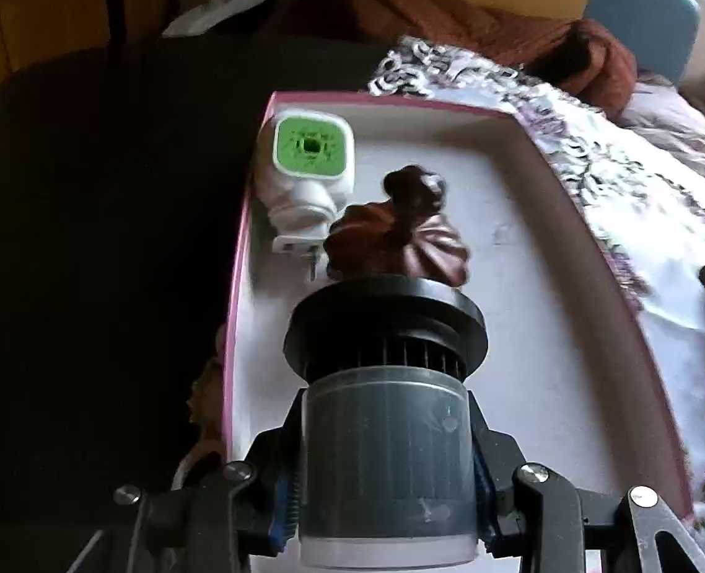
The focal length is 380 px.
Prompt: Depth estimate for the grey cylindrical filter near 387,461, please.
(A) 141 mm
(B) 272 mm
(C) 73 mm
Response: (C) 73 mm

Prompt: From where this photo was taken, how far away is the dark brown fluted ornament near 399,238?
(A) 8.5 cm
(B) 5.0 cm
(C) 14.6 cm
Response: (C) 14.6 cm

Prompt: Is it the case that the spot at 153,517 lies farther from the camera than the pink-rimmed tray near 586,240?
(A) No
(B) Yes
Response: (A) No

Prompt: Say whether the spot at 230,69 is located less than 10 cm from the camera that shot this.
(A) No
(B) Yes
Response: (A) No

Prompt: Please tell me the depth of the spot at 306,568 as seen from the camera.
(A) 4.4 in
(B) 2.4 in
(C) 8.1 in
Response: (A) 4.4 in

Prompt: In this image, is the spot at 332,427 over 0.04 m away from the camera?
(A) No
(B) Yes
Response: (B) Yes

